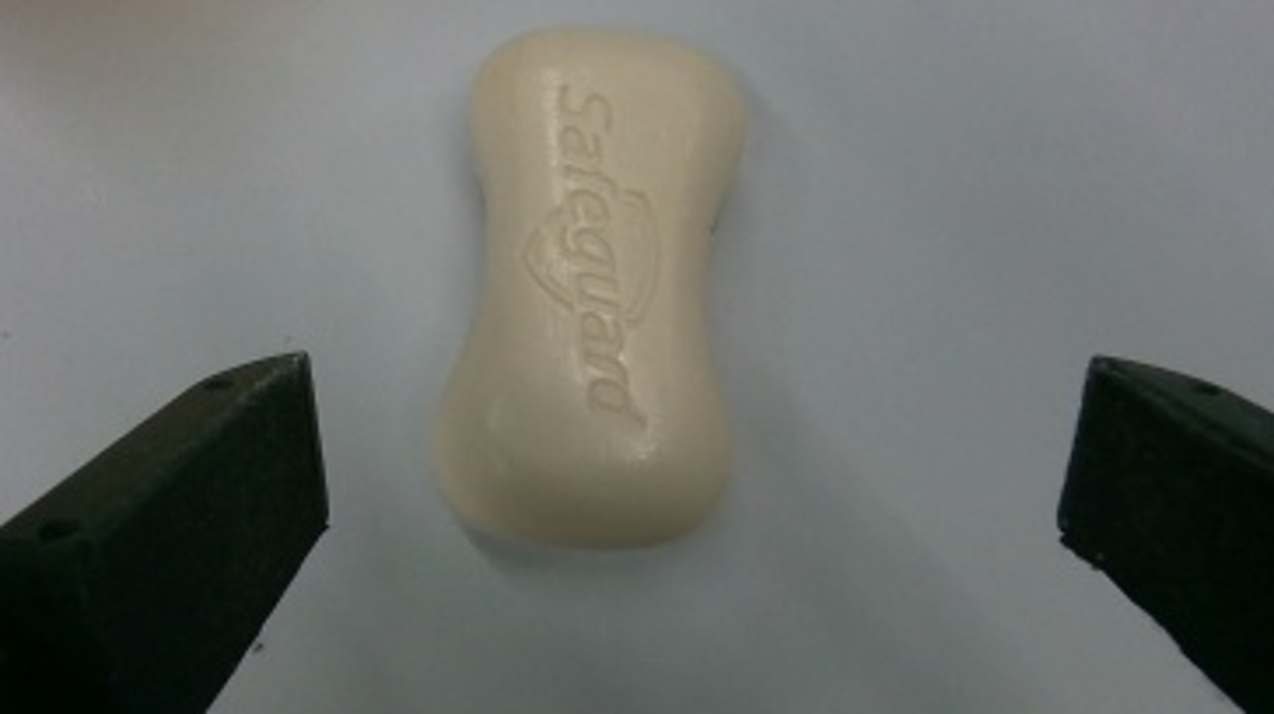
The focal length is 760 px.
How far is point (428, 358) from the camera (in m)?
0.149
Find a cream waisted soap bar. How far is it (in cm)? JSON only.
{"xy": [582, 432], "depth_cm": 12.1}
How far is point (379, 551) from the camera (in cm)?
14.2
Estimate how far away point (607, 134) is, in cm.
12.9
